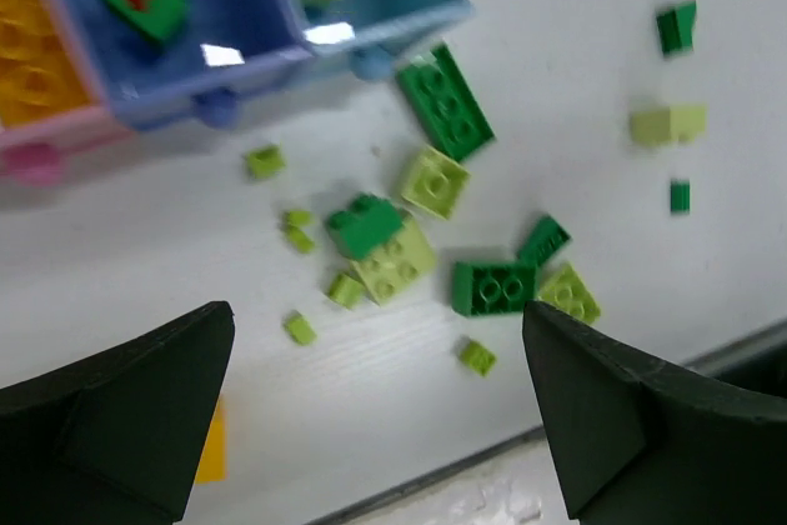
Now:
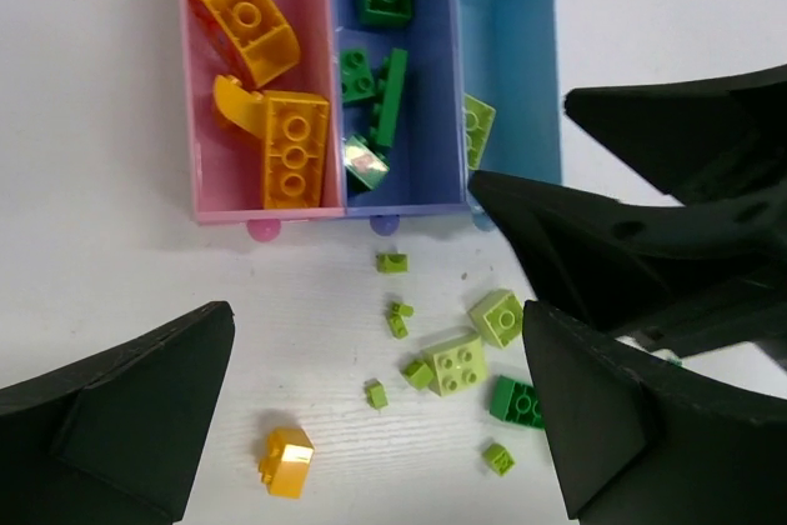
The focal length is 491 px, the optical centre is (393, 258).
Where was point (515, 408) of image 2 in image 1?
[480, 297]
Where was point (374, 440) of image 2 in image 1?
[315, 380]
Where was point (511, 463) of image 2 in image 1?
[492, 359]
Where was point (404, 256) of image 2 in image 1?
[276, 148]
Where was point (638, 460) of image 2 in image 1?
on the gripper
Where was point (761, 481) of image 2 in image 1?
on the gripper
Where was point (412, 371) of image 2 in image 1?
[337, 288]
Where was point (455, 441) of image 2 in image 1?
[419, 352]
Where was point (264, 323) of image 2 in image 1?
[118, 285]
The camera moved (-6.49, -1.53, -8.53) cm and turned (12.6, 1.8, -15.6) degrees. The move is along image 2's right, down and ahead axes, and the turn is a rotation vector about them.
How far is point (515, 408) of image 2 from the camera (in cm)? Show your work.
In image 1: (480, 297)
Lens distortion: small
Corrected for the turn = (480, 297) rotated by (-12.6, -1.8, 15.6) degrees = (439, 429)
Shift in x = 439 - 515 = -76 px
Pixels from centre = 439 - 393 = 46 px
Depth = (focal length * move right - pixels from centre * move ahead) / shift = (491 * (-6.49) - 46 * (-8.53)) / (-76) = (-3186.59 - (-392.38)) / (-76) = -2794.21 / (-76) = 36.8 cm
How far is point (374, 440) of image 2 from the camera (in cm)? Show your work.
In image 1: (315, 380)
Lens distortion: small
Corrected for the turn = (315, 380) rotated by (-12.6, -1.8, 15.6) degrees = (244, 472)
Shift in x = 244 - 374 = -130 px
Pixels from centre = 244 - 393 = -149 px
Depth = (focal length * move right - pixels from centre * move ahead) / shift = (491 * (-6.49) - (-149) * (-8.53)) / (-130) = (-3186.59 - 1270.97) / (-130) = -4457.56 / (-130) = 34.3 cm
